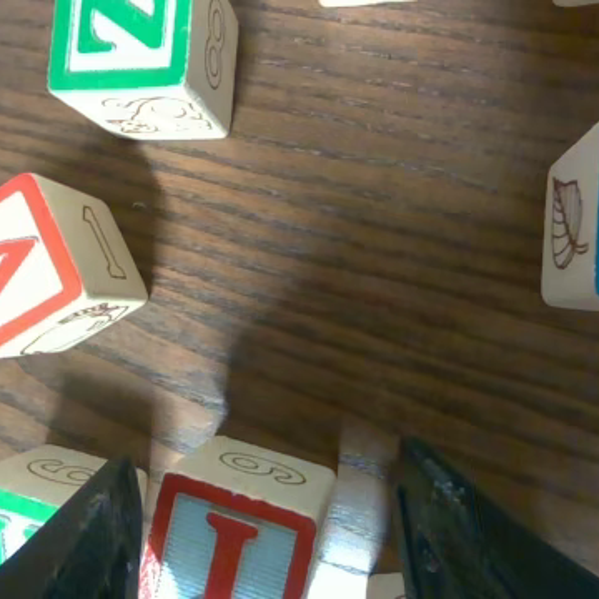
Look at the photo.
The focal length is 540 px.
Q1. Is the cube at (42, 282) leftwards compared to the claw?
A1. yes

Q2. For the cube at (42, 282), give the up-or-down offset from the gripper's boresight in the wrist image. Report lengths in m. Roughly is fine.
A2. up by 0.03

